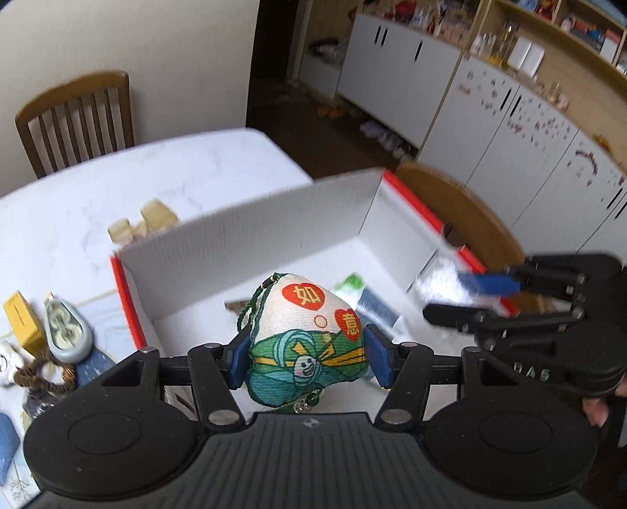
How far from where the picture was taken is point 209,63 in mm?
931

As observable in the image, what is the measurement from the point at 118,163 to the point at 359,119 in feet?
7.787

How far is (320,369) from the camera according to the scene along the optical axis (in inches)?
4.75

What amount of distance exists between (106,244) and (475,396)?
1.295ft

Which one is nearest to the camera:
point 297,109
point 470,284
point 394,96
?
point 470,284

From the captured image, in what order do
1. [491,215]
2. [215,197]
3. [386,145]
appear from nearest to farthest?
[215,197] → [491,215] → [386,145]

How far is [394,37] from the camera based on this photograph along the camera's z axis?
1585 millimetres

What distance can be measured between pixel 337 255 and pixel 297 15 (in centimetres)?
301.1

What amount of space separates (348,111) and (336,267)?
8.078 feet

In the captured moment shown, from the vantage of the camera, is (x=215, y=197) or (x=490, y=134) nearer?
(x=215, y=197)

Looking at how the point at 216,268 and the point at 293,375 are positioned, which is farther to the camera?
the point at 216,268

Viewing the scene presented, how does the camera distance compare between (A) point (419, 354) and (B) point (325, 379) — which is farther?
(B) point (325, 379)

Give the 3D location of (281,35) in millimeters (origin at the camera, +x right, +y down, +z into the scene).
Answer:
(-295, -2251, 2283)

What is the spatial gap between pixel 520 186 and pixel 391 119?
3.536 ft

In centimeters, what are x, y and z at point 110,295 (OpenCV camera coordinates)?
(-22.4, 3.9, 27.1)

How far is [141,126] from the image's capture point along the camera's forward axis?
37.92 inches

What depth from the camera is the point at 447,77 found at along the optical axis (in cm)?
144.1

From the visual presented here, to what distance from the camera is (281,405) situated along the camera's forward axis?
0.125 metres

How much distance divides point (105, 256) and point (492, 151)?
1847 mm

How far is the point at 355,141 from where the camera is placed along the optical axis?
214.4cm

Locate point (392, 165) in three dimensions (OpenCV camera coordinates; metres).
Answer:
(0.597, -0.701, 2.027)

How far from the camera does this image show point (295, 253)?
0.334 m

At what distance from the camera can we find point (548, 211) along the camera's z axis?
1.222 metres
